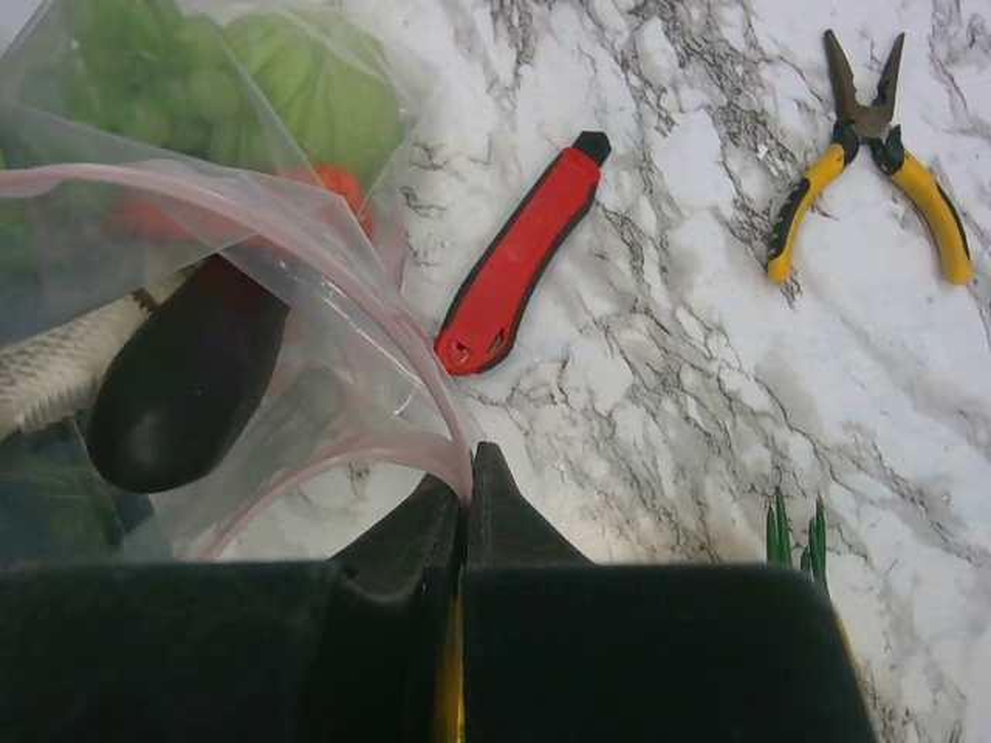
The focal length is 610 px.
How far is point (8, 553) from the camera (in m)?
0.33
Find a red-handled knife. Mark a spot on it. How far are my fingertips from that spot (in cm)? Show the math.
Where the fingertips would meet: at (474, 455), depth: about 14.9 cm
Red-handled knife: at (476, 336), depth: about 32.0 cm
Forward = object depth - fingertip depth = 32.0 - 14.9 = 17.1 cm
Right of the fingertips: about -0.6 cm
Down from the fingertips: about -4.0 cm
Distance = sqrt(forward^2 + right^2 + down^2) = sqrt(17.1^2 + (-0.6)^2 + (-4.0)^2) = 17.6 cm
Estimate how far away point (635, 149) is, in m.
0.34
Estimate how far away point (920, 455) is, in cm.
34.6
